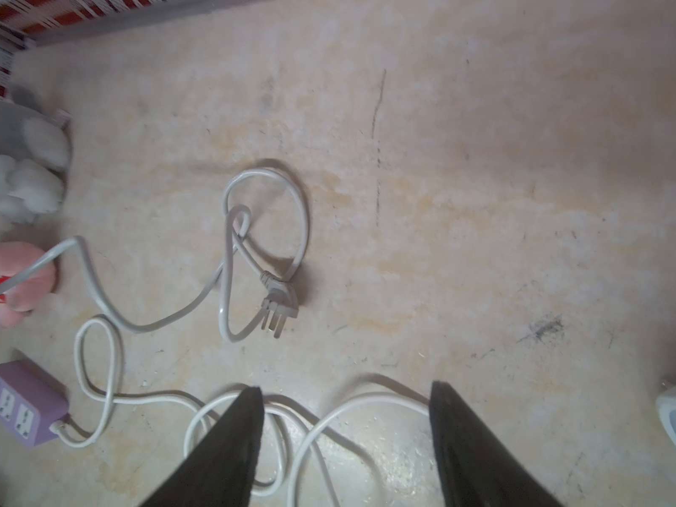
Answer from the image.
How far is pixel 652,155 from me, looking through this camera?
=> 20.1 centimeters
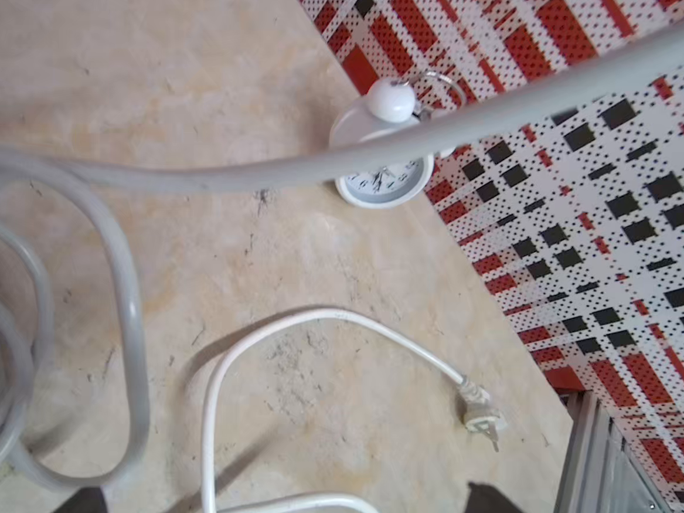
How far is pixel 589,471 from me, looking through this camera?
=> 46.8 centimeters
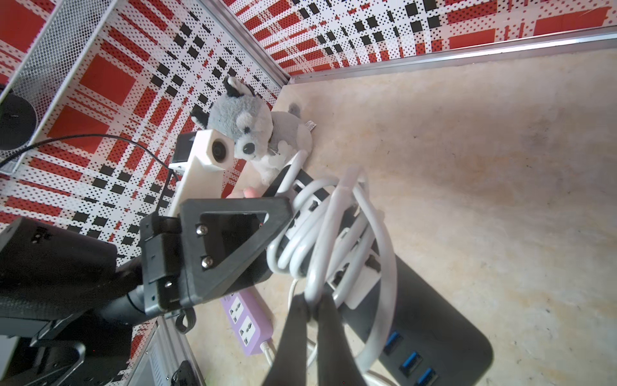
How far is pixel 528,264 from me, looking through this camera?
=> 23.5 centimeters
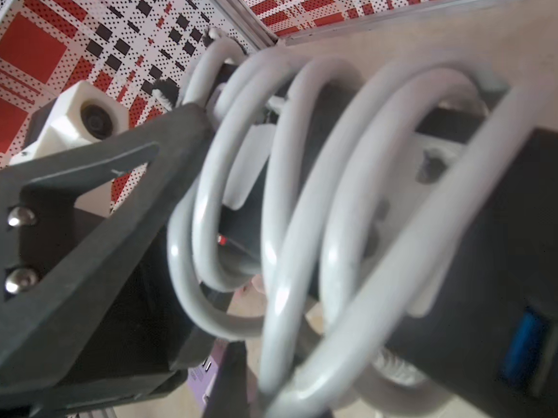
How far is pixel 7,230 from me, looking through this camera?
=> 9.4 centimeters
